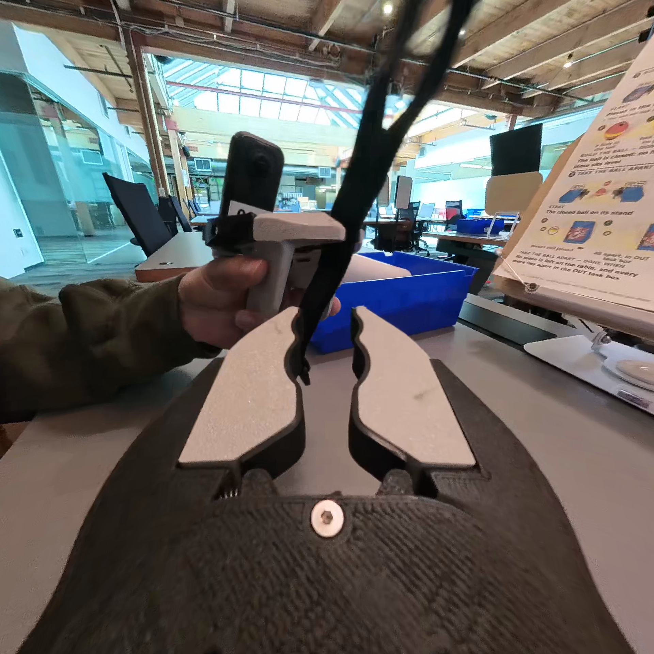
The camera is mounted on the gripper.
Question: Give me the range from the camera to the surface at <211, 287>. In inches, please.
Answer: 8.0 inches.

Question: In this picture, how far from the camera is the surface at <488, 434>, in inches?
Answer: 2.7 inches.

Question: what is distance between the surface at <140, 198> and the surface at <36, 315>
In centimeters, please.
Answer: 124.2 centimeters.

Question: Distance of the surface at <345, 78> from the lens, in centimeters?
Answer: 458.1 centimeters.

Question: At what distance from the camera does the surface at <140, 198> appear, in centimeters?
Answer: 121.7 centimeters.

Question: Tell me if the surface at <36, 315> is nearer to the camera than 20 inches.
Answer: Yes.

